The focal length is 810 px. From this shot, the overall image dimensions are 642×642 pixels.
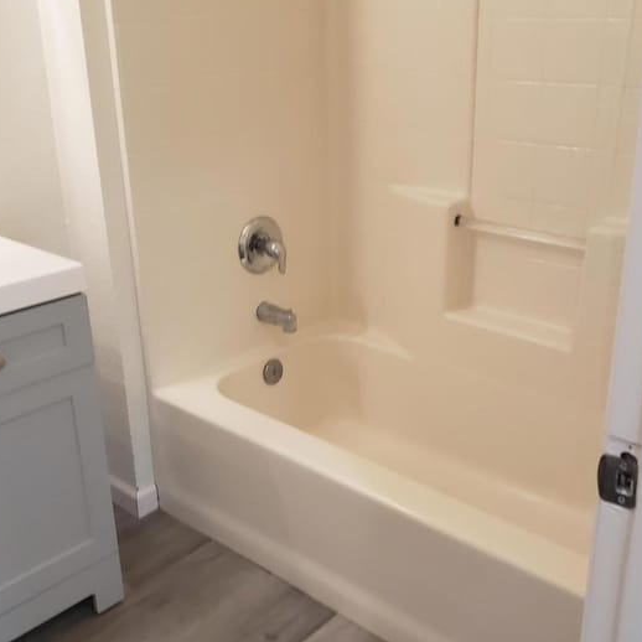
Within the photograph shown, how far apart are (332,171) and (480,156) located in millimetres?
550

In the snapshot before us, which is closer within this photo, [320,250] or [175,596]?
[175,596]

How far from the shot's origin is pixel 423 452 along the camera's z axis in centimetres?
246

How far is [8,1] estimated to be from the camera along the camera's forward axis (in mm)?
1998

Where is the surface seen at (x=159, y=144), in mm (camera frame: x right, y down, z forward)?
(-414, -452, 2076)

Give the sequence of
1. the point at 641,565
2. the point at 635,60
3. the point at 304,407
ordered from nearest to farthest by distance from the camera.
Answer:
the point at 641,565 < the point at 635,60 < the point at 304,407

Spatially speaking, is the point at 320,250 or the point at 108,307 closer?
the point at 108,307

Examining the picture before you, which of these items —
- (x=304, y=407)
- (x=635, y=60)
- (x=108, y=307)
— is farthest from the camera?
(x=304, y=407)

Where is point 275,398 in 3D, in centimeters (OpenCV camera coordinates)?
(-14, 24, 247)

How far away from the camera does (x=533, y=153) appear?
2.04 meters

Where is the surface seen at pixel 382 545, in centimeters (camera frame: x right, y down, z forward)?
(13, 49, 178)

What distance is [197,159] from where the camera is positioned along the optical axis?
85.4 inches

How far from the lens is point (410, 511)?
169 cm

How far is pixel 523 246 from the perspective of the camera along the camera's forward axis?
214cm

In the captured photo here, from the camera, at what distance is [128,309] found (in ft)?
7.08

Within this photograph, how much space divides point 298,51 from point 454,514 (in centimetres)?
140

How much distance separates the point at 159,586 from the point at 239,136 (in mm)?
1211

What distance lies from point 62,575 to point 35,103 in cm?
117

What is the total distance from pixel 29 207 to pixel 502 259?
1286mm

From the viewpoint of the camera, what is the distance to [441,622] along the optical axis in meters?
1.72

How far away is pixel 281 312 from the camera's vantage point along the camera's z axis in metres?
2.41

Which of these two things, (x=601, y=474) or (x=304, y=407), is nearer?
(x=601, y=474)

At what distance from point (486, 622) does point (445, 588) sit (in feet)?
0.34
